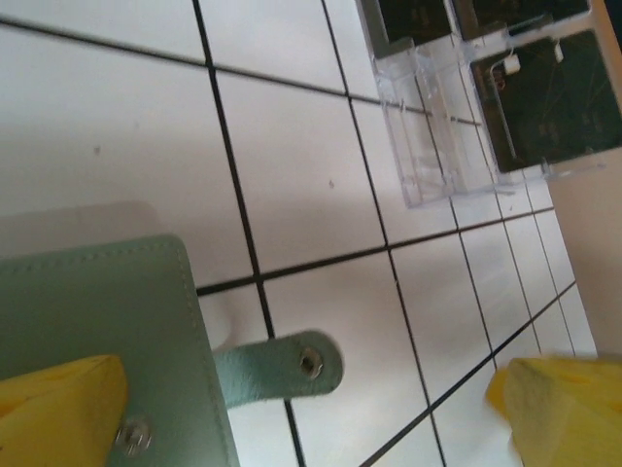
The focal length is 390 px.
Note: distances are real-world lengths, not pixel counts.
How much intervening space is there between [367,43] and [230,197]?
0.18 metres

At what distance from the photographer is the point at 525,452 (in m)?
0.09

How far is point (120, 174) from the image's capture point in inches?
5.47

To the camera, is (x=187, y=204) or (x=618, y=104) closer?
(x=187, y=204)

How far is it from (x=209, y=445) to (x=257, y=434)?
41mm

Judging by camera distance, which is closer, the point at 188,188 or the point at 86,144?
the point at 86,144

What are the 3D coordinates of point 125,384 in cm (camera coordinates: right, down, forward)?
(-4.6, 3.7, 9.5)

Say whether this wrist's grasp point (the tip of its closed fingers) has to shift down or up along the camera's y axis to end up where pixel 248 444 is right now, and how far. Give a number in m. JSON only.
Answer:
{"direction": "down", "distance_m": 0.047}

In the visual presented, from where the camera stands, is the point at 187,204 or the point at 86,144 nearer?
the point at 86,144

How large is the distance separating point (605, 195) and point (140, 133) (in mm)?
586

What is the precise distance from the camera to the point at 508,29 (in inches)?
10.79

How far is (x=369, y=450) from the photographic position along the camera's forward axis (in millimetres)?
190

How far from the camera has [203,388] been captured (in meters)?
0.12

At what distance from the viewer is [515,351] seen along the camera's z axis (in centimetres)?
32.9

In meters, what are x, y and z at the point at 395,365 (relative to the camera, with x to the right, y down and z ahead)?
(0.049, 0.073, 0.218)

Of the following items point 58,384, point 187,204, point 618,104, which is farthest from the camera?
point 618,104

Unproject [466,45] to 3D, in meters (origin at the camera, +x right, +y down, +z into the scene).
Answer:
(0.116, -0.140, 0.280)

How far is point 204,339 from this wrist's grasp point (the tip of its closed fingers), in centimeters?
4.5

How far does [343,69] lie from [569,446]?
0.23 metres

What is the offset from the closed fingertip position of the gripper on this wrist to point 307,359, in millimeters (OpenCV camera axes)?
(-2, 7, 35)

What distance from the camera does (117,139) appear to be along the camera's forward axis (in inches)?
5.54

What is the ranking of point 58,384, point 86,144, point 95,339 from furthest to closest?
point 86,144
point 95,339
point 58,384

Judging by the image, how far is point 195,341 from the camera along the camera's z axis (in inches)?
4.73

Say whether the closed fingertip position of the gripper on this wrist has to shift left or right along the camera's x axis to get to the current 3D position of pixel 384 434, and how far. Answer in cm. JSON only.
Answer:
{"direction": "right", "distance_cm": 3.8}

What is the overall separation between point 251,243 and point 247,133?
0.177 ft

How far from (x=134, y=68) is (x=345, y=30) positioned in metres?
0.16

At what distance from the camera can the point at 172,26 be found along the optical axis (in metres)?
0.17
